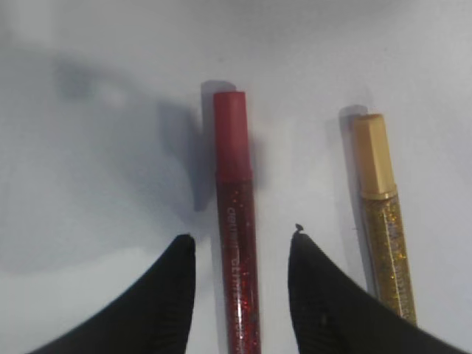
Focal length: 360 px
(1) With respect to the gripper, is the gold glitter glue stick located on the left or on the right?
Solution: Right, that's it.
(2) How far must the fingertips go to be at the red glue pen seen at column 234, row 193?
Solution: The red glue pen is 2.3 centimeters away.
(3) how much further does the gripper need to advance to be level with the gold glitter glue stick
Solution: 2.7 centimeters more.
(4) Vertical misalignment, gripper frame, to the gold glitter glue stick: how much and which way?
Solution: Moving 0.2 centimeters up aligns it.
